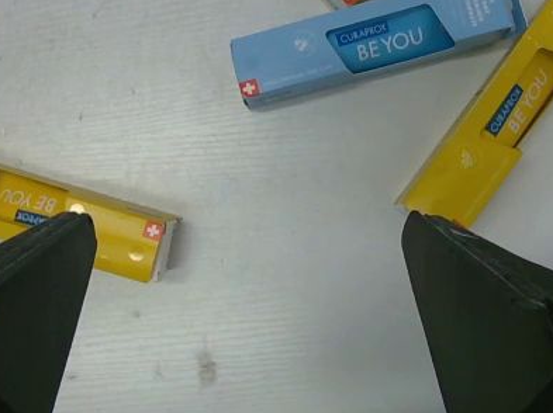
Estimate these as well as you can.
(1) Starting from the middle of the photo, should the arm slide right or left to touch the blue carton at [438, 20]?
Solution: Right.
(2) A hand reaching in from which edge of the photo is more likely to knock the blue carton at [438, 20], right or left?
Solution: Right.
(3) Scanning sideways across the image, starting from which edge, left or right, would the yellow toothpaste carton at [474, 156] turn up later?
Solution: Left.
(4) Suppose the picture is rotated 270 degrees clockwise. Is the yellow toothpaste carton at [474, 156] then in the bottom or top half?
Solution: Top.
